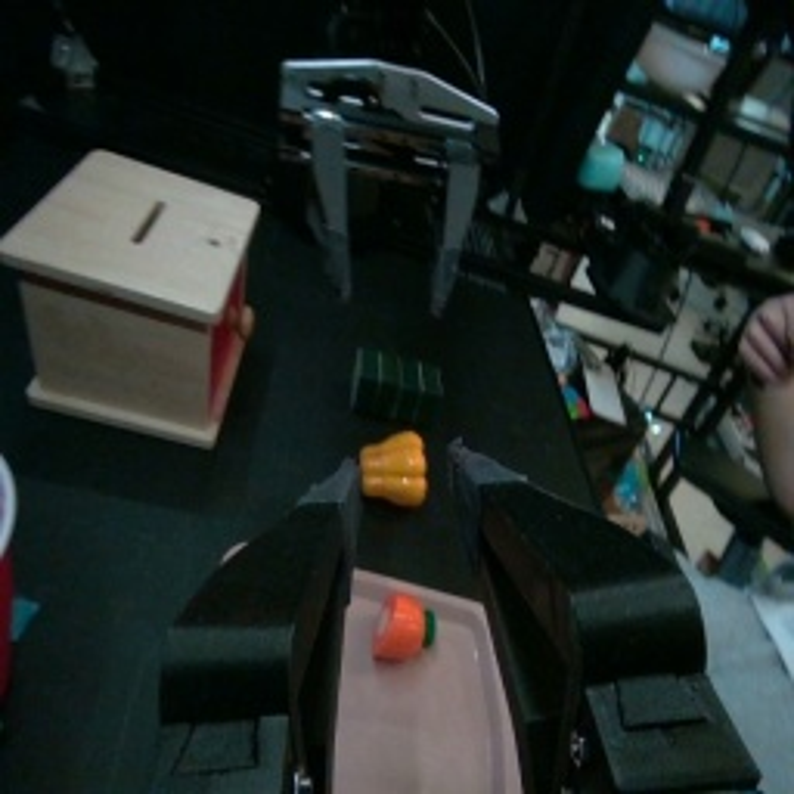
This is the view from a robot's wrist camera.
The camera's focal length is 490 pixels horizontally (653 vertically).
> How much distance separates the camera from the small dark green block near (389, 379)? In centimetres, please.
It's roughly 46.6 centimetres from the lens.
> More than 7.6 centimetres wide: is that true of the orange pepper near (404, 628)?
no
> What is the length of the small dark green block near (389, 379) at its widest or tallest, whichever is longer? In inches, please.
My estimate is 3.5 inches.
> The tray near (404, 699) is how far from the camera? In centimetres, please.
It's roughly 33.1 centimetres from the lens.
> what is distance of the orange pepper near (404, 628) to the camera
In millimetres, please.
It's 327 millimetres away.
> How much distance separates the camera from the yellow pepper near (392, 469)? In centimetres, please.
40.9 centimetres from the camera.
